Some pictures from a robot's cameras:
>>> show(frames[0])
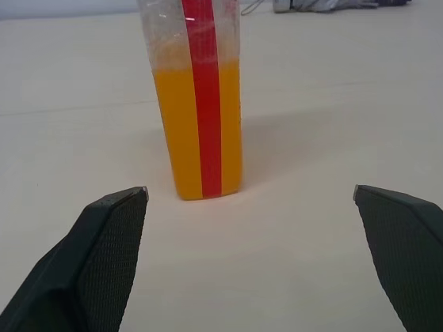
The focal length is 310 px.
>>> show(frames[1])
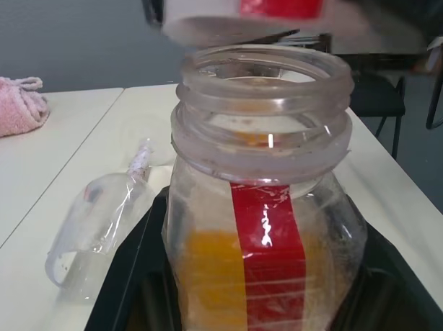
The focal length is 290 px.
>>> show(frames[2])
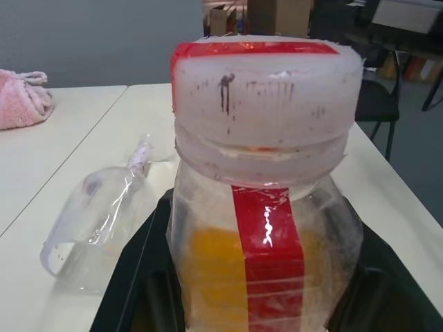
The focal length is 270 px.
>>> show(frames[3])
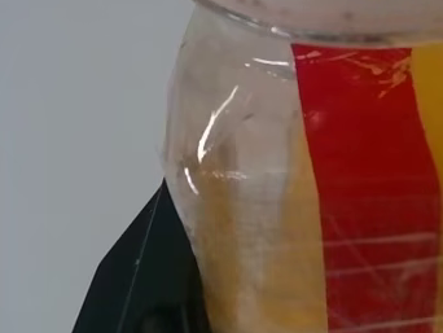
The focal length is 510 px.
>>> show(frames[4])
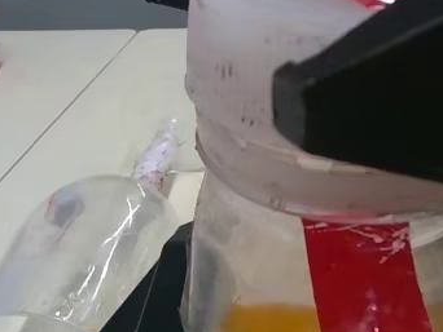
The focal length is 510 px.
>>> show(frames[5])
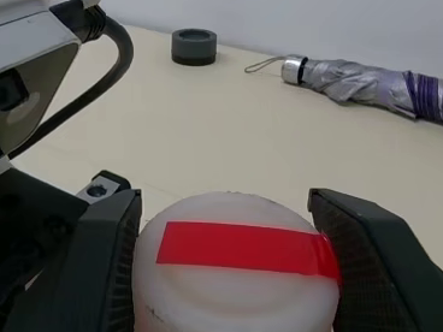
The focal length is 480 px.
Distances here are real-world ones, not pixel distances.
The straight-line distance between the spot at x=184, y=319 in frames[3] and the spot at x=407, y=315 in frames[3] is 0.03m.
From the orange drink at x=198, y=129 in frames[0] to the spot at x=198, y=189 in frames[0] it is 0.04m.
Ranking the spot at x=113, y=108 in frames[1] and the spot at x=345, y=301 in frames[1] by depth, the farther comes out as the spot at x=113, y=108 in frames[1].
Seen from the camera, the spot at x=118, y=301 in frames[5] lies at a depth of 0.07m.
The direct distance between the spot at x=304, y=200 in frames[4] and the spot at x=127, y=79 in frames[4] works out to 0.45m.
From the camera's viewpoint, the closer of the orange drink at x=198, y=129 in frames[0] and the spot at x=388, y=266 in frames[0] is the spot at x=388, y=266 in frames[0].
